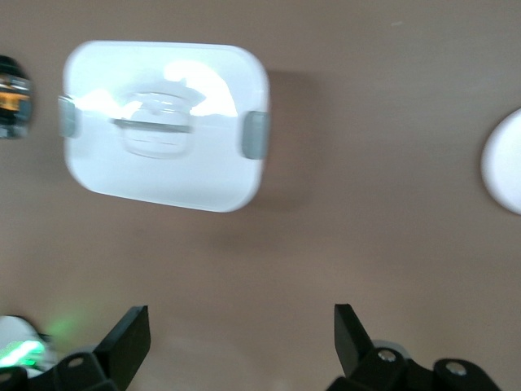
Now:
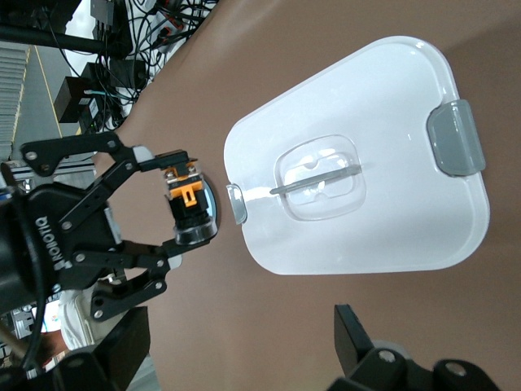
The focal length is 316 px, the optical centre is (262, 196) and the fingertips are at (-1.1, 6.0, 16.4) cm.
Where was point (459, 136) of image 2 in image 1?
[257, 134]
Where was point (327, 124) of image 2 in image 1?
[176, 86]
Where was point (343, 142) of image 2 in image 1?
[184, 105]
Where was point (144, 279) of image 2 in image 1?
out of view
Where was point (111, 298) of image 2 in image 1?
out of view
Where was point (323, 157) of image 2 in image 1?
[166, 110]
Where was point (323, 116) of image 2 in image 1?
[176, 78]
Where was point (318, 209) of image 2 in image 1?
[149, 149]
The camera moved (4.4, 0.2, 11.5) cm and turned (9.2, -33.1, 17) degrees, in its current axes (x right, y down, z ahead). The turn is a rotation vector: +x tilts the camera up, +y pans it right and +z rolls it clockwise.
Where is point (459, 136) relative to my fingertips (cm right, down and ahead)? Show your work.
Match in image 1: (257, 134)
Lens distortion: small, but there's too little parallax to triangulate reliably
Depth ~ 27.0 cm
Right of the camera ~ 17.0 cm
Down from the camera ~ -5.2 cm
Offset = (right, down, depth) - fingertips = (17.0, -5.2, 27.0) - (-1.1, 6.0, 16.4) = (18.1, -11.2, 10.6) cm
Between the fingers? no
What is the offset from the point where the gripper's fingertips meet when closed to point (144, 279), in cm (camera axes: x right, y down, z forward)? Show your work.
Match in image 1: out of view, so can't triangulate
Depth ~ 27.0 cm
Right of the camera = (x - centre x) * depth / focal length = (144 - 262) * 27.0 / 316 = -10.1 cm
Down from the camera = (y - centre y) * depth / focal length = (279 - 196) * 27.0 / 316 = 7.1 cm
Offset = (right, down, depth) - fingertips = (-10.1, 7.1, 27.0) - (-1.1, 6.0, 16.4) = (-9.0, 1.1, 10.6) cm
Between the fingers? no
